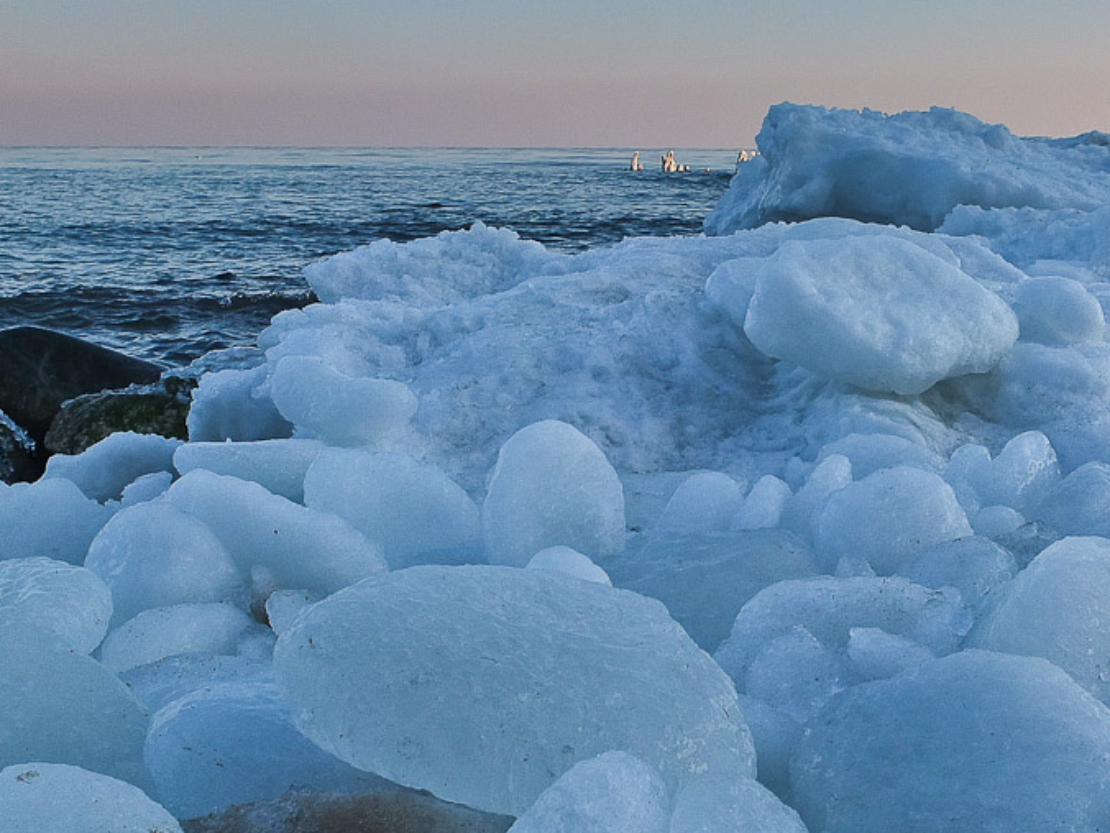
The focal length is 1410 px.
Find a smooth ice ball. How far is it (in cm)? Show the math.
Position in the image: (503, 684)
Endpoints: (275, 664), (736, 704)
Size in the image = sqrt((736 - 275)**2 + (704 - 664)**2) = 463 px
Physical size ~ 45.2 cm
Depth = focal length * physical size / size in the image = 1410 * 45.2 / 463 = 137.7 cm
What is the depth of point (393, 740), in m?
1.35
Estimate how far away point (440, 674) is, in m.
1.37
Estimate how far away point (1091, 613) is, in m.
1.57
